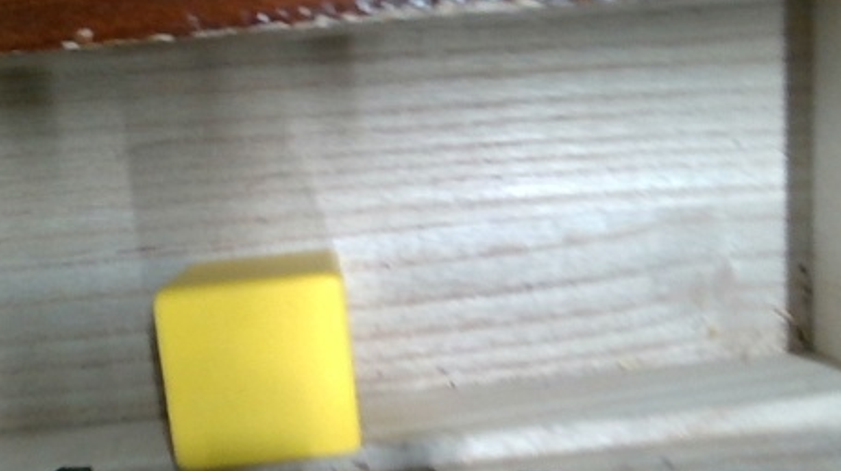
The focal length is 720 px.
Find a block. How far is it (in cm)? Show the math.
Position in the image: (257, 359)
Edge pixels: (160, 372), (351, 352)
Size in pixels = √((351 − 160)² + (372 − 352)²) = 192 px
Actual size ≈ 5.2 cm
Distance = focal length × actual size ÷ size in pixels = 720 × 5.2 ÷ 192 = 19.5 cm
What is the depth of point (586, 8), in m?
0.227
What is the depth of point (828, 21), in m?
0.225
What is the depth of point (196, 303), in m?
0.191
